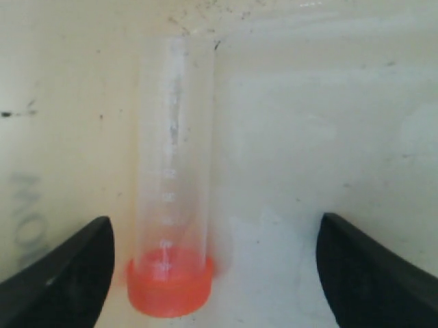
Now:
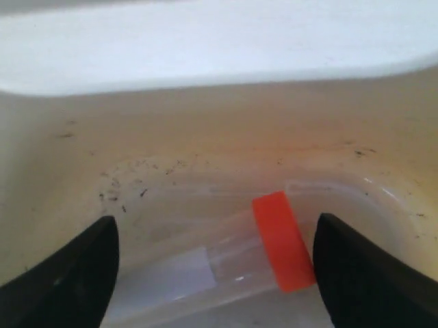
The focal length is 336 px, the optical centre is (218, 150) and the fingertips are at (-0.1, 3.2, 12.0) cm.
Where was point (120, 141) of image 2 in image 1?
out of view
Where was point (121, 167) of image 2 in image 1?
[189, 11]
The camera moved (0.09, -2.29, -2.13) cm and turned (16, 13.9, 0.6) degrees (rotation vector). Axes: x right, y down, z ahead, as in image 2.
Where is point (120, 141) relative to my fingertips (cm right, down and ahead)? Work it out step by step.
Match in image 1: out of view, so can't triangulate
Depth ≈ 11.3 cm
Right of the camera = (x - centre x) * depth / focal length = (120 - 218) * 11.3 / 336 = -3.3 cm
Down from the camera = (y - centre y) * depth / focal length = (141 - 150) * 11.3 / 336 = -0.3 cm
Offset = (right, down, depth) - fingertips = (-3.3, -0.3, 11.3) - (-0.1, 3.2, 12.0) = (-3.2, -3.5, -0.7) cm
Is that point where the fingertips would close? no
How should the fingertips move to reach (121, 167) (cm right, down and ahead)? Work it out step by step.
Match in image 1: (189, 11)
Lens distortion: small
Corrected for the turn = (189, 11) rotated by (-16, -13.9, -0.6) degrees = (107, 109)
Disparity in y = 109 - 167 = -58 px
Pixels from centre = 109 - 150 = -41 px
Depth = (focal length * move down - pixels from centre * move ahead) / disparity = (336 * (-2.29) - (-41) * (-2.13)) / (-58) = (-769.44 - 87.33) / (-58) = -856.77 / (-58) = 14.8 cm
Right of the camera = (x - centre x) * depth / focal length = (121 - 218) * 14.8 / 336 = -4.3 cm
Down from the camera = (y - centre y) * depth / focal length = (167 - 150) * 14.8 / 336 = 0.7 cm
Offset = (right, down, depth) - fingertips = (-4.3, 0.7, 14.8) - (-0.1, 3.2, 12.0) = (-4.2, -2.5, 2.8) cm
Is that point where the fingertips would close? no
